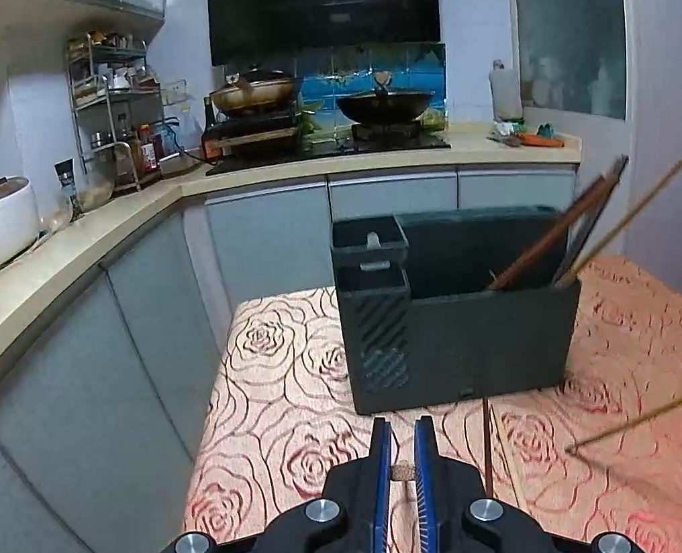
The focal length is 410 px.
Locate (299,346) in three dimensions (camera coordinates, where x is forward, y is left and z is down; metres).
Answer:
(0.485, 0.050, 0.082)

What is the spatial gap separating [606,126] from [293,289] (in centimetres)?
103.3

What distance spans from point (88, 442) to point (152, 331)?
0.367 meters

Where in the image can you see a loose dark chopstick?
[486,489]

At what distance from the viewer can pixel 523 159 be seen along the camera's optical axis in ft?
3.564

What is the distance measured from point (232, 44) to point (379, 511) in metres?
1.625

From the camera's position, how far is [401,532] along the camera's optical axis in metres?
0.246

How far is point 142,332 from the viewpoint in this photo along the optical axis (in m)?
0.875

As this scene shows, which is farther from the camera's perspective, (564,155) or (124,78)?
(124,78)

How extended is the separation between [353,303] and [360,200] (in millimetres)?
874

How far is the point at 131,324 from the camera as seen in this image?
2.741 feet

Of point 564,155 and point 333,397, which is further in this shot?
point 564,155

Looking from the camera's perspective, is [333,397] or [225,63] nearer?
[333,397]

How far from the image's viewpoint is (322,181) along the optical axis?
44.77 inches

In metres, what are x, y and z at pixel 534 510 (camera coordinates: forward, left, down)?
(0.239, -0.137, 0.167)

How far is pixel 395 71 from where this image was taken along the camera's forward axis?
4.904 feet

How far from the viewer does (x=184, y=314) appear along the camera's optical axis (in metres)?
1.131

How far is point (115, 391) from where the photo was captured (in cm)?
72.1
